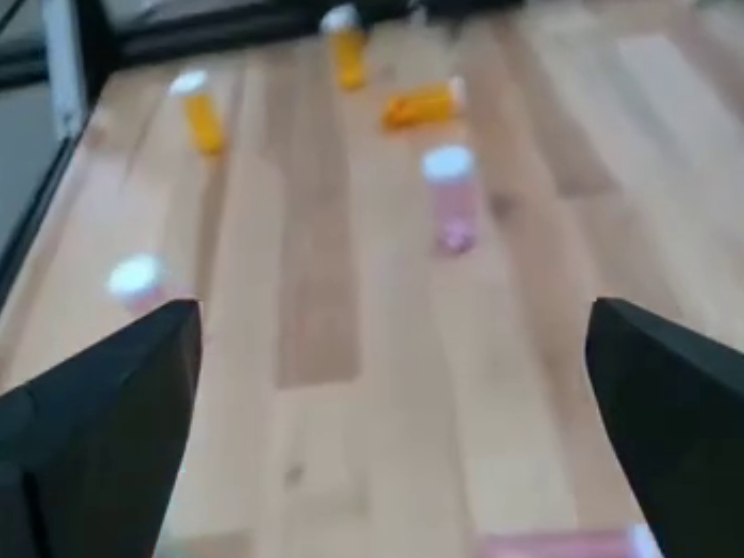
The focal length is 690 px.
**Using column numbers that increase to the right, is the column of the white cap seen at (135, 279) the smaller number compared with the orange bottle seen at (430, 103)?**
yes

**If someone behind the camera can't find the orange bottle seen at (430, 103), should I say check to the left or right of the white cap seen at (135, 279)?**
right

**If the gripper pushed the pink bottle seen at (447, 163) sideways away from itself, which way would the pink bottle seen at (447, 163) slide, right or left, from the camera's view?**
right

